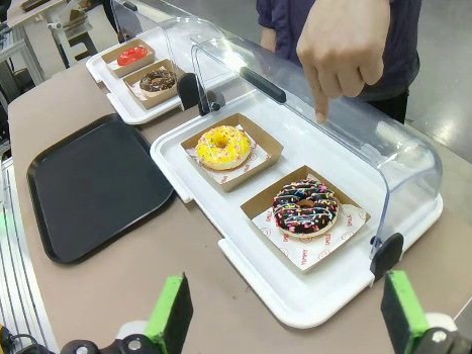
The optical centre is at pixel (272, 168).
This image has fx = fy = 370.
> Identify the yellow donut and give its position relative to the camera as x, y, z in inches, using the axes x right, y down, z forward.
-3.2, -1.3, 24.2
